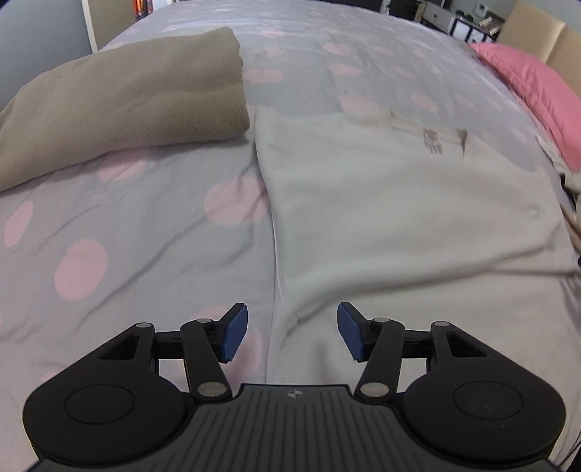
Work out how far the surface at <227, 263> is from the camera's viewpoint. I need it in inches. 9.6
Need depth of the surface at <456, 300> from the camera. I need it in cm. 24.0
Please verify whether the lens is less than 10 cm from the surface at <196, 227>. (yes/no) No.
